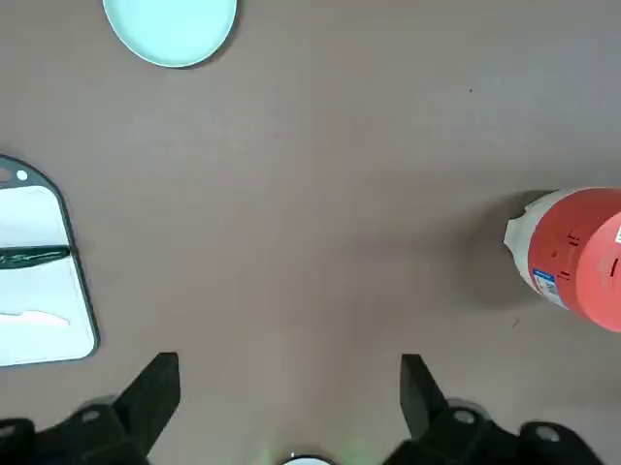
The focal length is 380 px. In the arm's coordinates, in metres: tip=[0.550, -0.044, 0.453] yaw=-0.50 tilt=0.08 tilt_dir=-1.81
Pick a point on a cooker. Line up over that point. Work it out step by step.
Cooker: pixel (574, 255)
Spot straight below the gripper: (305, 211)
Error right in the picture ~ 0.326 m
Error up in the picture ~ -0.032 m
Picture right, in the arm's axes = (cos(yaw), sin(yaw)) = (cos(-0.50), sin(-0.50)) = (0.878, -0.479)
Picture up, in the arm's axes = (-sin(yaw), cos(yaw)) = (0.479, 0.878)
Move = error right * picture right + error up * picture up = 0.326 * (0.878, -0.479) + (-0.032) * (0.479, 0.878) = (0.271, -0.184) m
Target = tip + move = (0.550, -0.044) + (0.271, -0.184) = (0.821, -0.228) m
Distance to move = sqrt(0.271**2 + (-0.184)**2) = 0.328 m
Lined up to begin with (within 0.02 m)? 0.328 >= 0.02, so no
